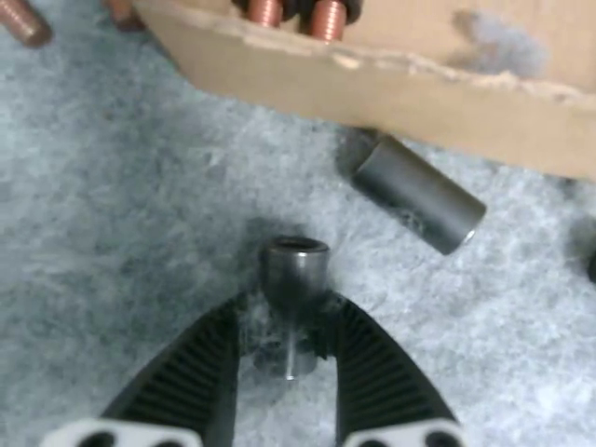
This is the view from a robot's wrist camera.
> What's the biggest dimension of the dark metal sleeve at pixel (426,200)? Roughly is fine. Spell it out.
three centimetres
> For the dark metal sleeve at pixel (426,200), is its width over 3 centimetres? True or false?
false
